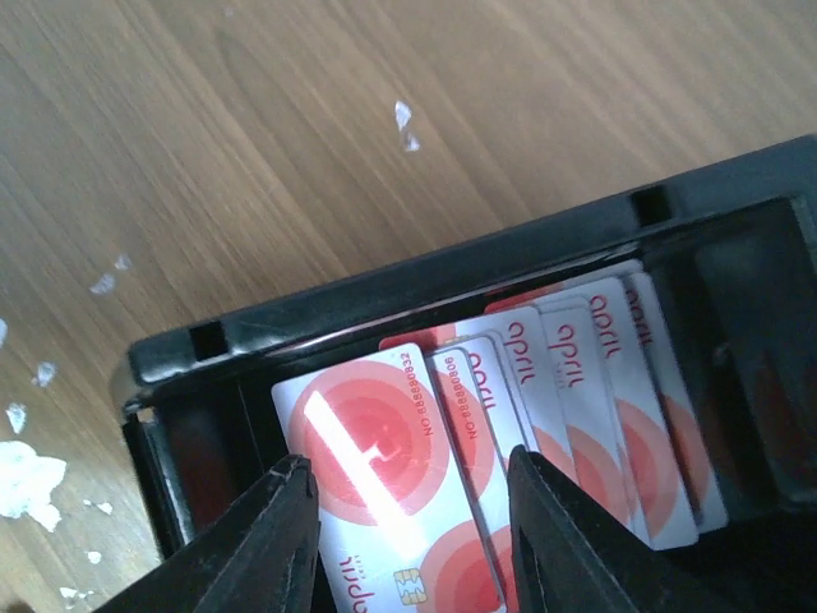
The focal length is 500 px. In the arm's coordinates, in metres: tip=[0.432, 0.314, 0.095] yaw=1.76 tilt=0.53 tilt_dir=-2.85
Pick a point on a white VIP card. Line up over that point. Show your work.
White VIP card: at (661, 492)
Spot straight below the gripper: (424, 425)
Gap right in the image ≈ 0.074 m
Gap up in the image ≈ -0.020 m
Image right, in the arm's axes = (cos(yaw), sin(yaw)) = (cos(1.76), sin(1.76)) = (-0.188, 0.982)
Image up, in the arm's axes = (-sin(yaw), cos(yaw)) = (-0.982, -0.188)
Move = gap right * image right + gap up * image up = 0.074 * (-0.188, 0.982) + (-0.020) * (-0.982, -0.188) = (0.006, 0.076) m
Goal = tip + move = (0.432, 0.314) + (0.006, 0.076) = (0.438, 0.390) m
Distance to move = sqrt(0.006^2 + 0.076^2) = 0.076 m
Lined up before the move (within 0.02 m)? 0.076 >= 0.02, so no
